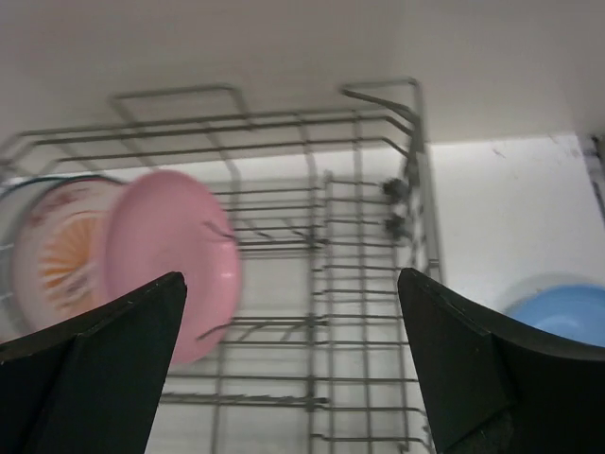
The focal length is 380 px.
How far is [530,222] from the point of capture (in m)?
0.48

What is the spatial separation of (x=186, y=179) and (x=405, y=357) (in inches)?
12.82

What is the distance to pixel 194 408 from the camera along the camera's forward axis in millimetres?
456

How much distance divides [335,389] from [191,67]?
0.40 meters

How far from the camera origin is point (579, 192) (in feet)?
1.58

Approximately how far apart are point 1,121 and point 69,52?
0.19 metres

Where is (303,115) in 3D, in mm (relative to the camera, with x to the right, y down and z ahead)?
(-1, -142, 465)

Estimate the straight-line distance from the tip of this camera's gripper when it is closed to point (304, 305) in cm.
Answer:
34.0

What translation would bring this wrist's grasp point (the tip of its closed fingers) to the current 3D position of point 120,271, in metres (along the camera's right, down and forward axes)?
(-0.157, 0.018, 0.179)

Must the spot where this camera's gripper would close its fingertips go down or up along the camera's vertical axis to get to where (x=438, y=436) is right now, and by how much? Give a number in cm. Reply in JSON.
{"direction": "down", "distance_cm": 4.1}

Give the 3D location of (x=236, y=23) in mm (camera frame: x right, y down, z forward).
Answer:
(-63, -191, 343)

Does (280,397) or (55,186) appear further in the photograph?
(280,397)

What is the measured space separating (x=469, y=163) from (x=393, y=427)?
354 millimetres

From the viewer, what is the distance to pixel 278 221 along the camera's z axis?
0.52 metres

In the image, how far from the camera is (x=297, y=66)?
15.55 inches

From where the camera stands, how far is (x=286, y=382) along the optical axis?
0.45 m

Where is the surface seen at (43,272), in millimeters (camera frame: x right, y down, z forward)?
(-246, 41, 348)

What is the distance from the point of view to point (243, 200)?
537 mm

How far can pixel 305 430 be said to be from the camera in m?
0.43

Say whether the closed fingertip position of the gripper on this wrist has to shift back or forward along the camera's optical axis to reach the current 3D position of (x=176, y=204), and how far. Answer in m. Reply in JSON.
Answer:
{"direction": "forward", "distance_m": 0.250}

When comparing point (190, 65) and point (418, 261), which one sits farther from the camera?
point (418, 261)

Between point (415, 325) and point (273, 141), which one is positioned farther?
point (273, 141)

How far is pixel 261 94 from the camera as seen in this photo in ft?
1.42

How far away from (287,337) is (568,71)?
1.447 ft

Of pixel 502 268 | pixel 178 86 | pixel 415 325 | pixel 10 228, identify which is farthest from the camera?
pixel 502 268

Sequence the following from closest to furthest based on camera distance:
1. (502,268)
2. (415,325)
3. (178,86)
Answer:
(415,325) < (178,86) < (502,268)

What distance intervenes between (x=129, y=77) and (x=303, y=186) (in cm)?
25.3
